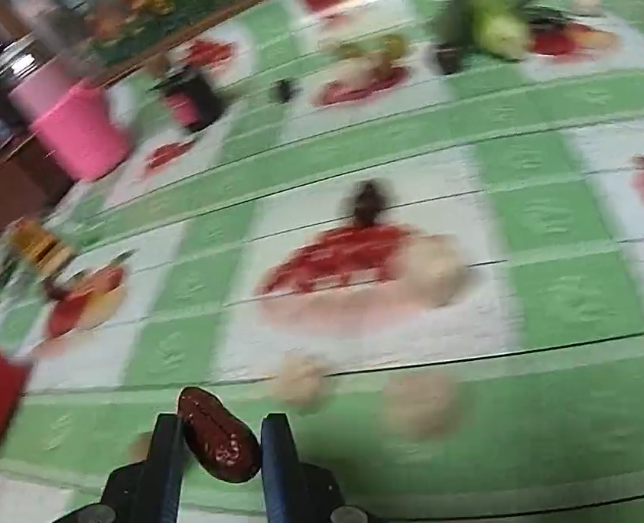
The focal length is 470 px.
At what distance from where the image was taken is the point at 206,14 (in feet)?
3.79

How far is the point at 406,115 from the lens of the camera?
312 mm

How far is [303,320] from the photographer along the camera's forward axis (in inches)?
8.31

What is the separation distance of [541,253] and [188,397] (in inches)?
6.02

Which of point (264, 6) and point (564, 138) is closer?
point (564, 138)

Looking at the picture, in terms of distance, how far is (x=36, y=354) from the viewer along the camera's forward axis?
279 millimetres

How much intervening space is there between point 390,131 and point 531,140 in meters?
0.10

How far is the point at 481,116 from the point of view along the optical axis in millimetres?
276

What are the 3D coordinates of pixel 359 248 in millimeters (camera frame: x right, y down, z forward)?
(18, -6, 231)

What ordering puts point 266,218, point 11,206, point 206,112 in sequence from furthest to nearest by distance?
point 11,206, point 206,112, point 266,218

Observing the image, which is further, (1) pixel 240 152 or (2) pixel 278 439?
(1) pixel 240 152

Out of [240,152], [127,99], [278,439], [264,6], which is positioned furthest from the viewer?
[127,99]

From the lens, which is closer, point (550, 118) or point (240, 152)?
point (550, 118)

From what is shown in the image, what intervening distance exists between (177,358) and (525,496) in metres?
0.17

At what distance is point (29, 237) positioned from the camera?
1.259ft

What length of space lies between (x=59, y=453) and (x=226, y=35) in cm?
50.3

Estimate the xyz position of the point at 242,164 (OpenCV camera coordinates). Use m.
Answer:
(-0.058, -0.075, 0.352)

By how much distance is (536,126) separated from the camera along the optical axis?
25.0cm

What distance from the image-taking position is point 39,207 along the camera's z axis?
4.520ft

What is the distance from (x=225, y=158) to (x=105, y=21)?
1.16m

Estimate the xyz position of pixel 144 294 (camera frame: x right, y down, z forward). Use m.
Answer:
(-0.110, 0.020, 0.276)

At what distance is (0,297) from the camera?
38.1 cm

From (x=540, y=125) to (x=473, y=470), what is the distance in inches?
7.94
